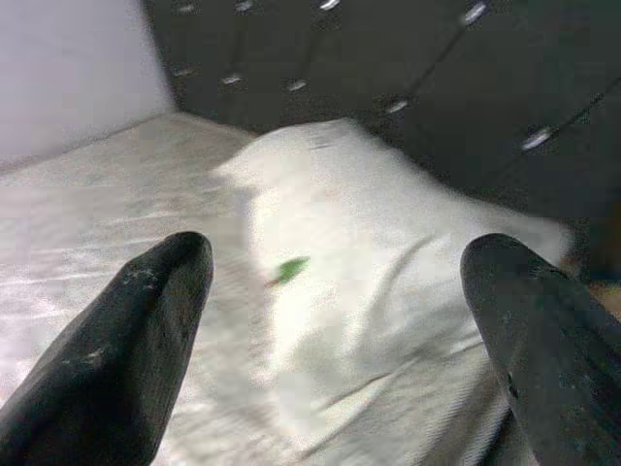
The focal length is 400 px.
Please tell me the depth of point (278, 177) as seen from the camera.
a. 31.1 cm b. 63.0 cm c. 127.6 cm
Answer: b
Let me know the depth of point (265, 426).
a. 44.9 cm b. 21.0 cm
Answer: a
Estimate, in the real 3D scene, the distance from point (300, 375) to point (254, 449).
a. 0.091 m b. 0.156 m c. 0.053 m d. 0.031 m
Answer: a
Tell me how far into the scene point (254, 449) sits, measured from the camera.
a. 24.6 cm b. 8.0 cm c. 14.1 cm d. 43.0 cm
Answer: d
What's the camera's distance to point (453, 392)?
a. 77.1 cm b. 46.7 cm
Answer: b
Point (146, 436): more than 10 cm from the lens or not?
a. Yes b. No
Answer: b
